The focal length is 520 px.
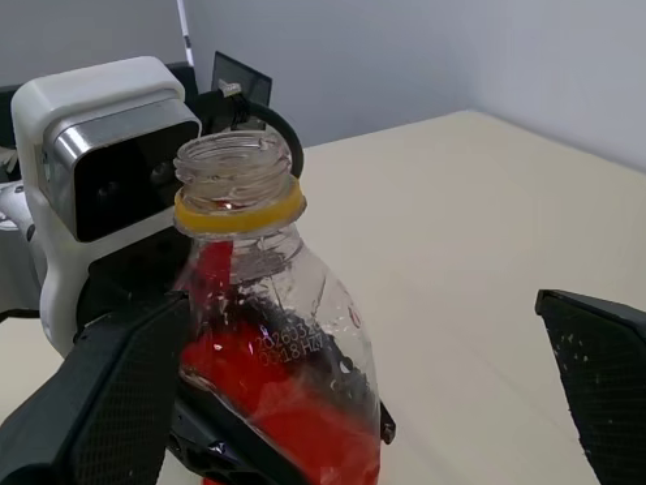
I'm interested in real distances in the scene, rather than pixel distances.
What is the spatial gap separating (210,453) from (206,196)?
0.219ft

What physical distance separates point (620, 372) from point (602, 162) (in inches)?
25.99

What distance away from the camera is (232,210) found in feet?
0.429

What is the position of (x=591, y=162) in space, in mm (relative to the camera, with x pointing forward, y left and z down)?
(650, -337, -100)

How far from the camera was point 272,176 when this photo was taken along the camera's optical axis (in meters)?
0.132

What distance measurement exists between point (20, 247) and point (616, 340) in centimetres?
22.7

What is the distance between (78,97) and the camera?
13.4 centimetres

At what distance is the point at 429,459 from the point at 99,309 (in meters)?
0.230

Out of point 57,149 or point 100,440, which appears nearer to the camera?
point 100,440

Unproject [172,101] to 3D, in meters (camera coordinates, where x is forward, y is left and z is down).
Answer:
(0.145, 0.042, -0.040)

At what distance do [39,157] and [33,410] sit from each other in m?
0.095

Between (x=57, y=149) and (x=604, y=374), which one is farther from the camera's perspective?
(x=57, y=149)

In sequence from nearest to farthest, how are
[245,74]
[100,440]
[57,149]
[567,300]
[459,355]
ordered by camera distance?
[100,440]
[567,300]
[57,149]
[459,355]
[245,74]

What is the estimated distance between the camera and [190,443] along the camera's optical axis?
0.136 metres

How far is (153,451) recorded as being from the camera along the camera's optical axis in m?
0.076

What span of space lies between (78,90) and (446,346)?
1.062ft

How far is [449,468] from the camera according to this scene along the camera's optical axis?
30.5 centimetres

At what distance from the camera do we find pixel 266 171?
131mm

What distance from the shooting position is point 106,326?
0.249 feet

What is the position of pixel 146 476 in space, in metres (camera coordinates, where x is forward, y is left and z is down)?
(0.074, 0.026, 0.034)

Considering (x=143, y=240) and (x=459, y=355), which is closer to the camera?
(x=143, y=240)

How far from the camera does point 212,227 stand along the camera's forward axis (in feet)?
0.432

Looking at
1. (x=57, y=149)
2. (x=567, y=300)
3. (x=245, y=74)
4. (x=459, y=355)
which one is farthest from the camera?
(x=245, y=74)
